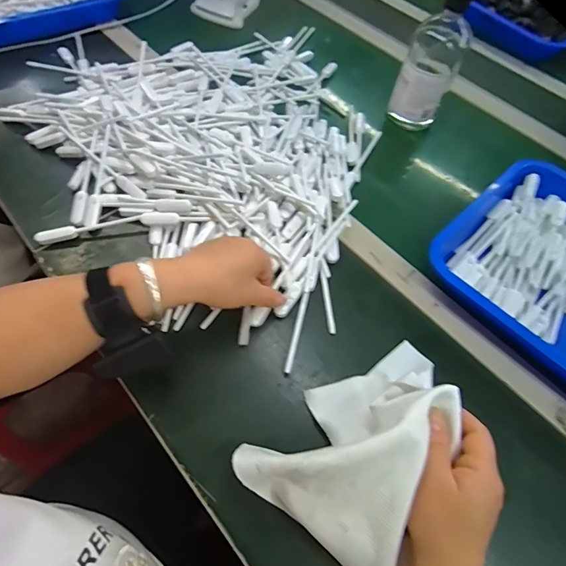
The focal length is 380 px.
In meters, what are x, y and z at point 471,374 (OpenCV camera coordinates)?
(0.201, 0.099, 0.411)

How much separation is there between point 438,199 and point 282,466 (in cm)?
55.4

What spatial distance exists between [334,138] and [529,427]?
431mm

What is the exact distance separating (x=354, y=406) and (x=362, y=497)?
3.48 inches

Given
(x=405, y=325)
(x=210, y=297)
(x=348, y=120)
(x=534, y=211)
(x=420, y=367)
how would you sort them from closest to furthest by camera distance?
(x=210, y=297)
(x=420, y=367)
(x=405, y=325)
(x=534, y=211)
(x=348, y=120)

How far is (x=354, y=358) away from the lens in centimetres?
39.5

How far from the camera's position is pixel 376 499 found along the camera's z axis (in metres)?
0.275

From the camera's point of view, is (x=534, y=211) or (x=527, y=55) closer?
(x=534, y=211)

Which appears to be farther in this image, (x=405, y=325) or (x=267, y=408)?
(x=405, y=325)

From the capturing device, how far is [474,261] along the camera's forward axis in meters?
0.449

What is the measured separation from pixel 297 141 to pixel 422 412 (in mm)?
395

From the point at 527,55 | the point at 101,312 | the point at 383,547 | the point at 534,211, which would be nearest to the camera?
the point at 383,547

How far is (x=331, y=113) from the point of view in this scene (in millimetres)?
614

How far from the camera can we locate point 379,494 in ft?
0.900

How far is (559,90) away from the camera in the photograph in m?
0.622

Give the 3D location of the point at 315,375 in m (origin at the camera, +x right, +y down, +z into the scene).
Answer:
(0.033, 0.094, 0.382)

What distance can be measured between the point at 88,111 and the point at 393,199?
50.9cm

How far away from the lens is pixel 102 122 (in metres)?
0.490

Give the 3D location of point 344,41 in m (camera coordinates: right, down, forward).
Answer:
(0.120, -0.471, 0.751)

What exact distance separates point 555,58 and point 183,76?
2.284 feet

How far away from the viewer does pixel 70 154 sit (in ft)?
1.645

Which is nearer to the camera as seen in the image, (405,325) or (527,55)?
(405,325)

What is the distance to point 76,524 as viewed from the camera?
23.9 centimetres
